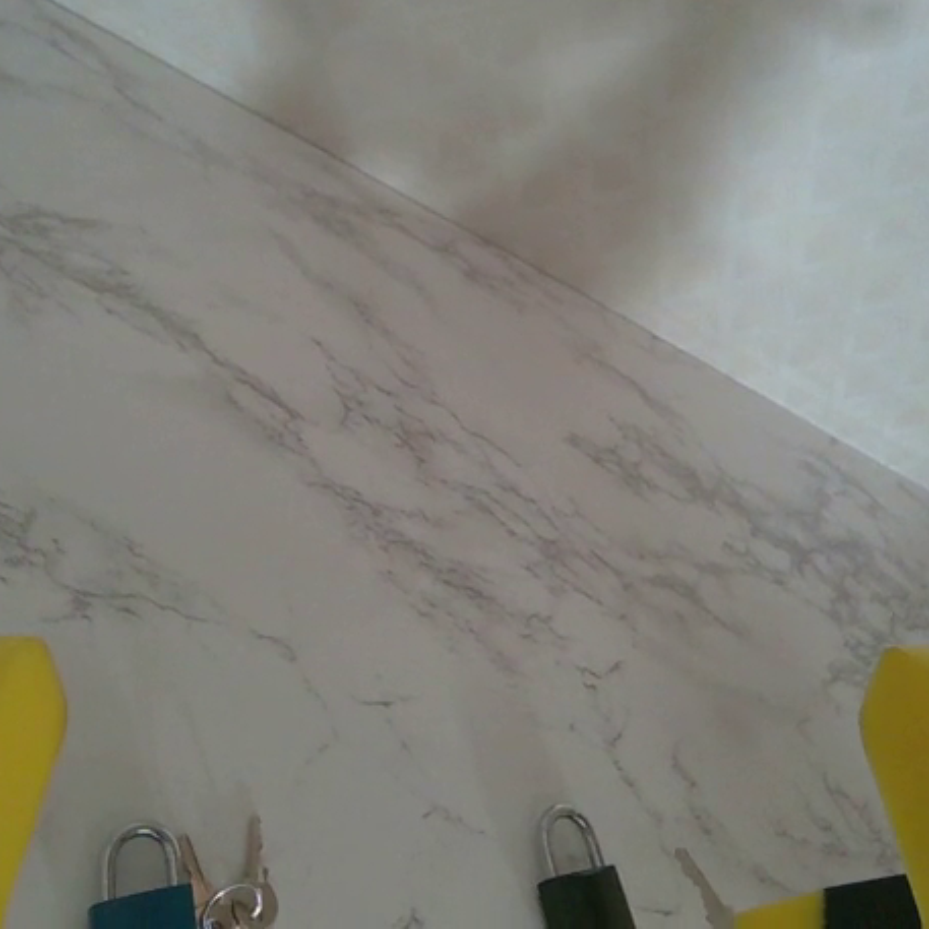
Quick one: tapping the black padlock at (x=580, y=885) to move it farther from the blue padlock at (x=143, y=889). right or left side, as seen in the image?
Left.
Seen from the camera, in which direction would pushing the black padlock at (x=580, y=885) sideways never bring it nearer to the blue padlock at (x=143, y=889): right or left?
Right.
